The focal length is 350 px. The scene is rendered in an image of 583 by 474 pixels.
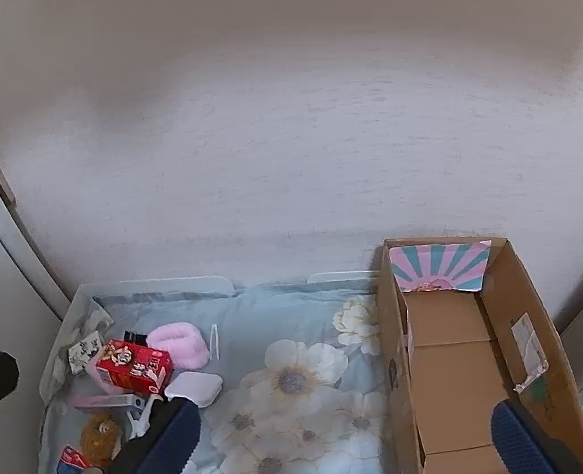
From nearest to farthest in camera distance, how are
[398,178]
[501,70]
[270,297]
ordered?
[501,70], [398,178], [270,297]

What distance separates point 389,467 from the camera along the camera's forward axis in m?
0.27

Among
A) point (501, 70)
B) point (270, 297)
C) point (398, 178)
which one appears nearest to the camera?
point (501, 70)

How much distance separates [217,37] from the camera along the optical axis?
0.870ft

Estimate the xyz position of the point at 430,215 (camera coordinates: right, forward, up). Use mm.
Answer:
(150, 361, 27)

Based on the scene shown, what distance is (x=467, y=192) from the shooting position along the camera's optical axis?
33.4cm

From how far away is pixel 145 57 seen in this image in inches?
10.95

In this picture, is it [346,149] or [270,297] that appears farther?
[270,297]

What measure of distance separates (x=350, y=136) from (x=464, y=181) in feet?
0.42

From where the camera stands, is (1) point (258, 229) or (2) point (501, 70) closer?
(2) point (501, 70)

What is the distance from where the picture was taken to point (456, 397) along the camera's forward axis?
0.31 m

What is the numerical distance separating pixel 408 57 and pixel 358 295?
0.29 meters

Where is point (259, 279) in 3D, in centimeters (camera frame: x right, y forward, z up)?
(-4.1, 45.3, -5.5)

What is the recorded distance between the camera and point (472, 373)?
0.33 m

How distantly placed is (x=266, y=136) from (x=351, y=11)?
141mm

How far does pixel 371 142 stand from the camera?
0.32 metres

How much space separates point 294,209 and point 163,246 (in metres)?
0.18

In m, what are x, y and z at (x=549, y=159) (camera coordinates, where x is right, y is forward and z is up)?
(0.264, 0.289, 0.097)

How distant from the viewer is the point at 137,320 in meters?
0.45

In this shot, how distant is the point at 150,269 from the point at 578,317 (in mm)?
643

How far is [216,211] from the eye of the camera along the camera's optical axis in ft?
1.29

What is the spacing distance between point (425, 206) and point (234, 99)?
22.2 centimetres
